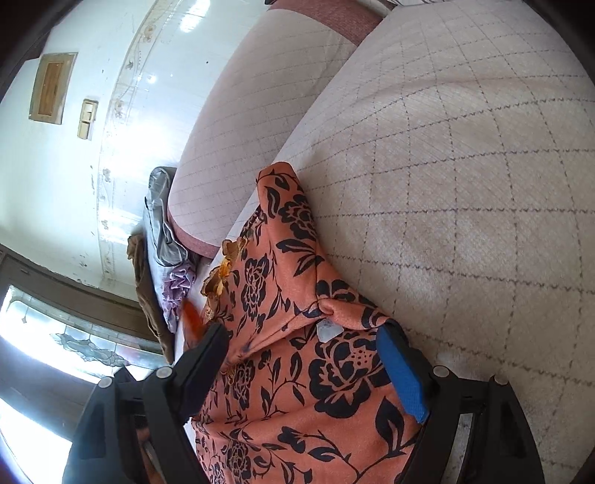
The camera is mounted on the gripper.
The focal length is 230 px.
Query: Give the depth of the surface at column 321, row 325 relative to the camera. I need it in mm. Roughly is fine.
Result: 163
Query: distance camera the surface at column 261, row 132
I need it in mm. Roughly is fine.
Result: 404
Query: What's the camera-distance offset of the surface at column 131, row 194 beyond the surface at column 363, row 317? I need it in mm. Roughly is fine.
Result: 565
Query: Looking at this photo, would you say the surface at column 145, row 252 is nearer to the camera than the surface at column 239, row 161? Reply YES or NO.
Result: NO
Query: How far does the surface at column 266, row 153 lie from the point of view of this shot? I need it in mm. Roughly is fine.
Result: 434
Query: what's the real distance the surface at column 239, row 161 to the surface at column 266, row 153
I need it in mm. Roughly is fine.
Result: 65
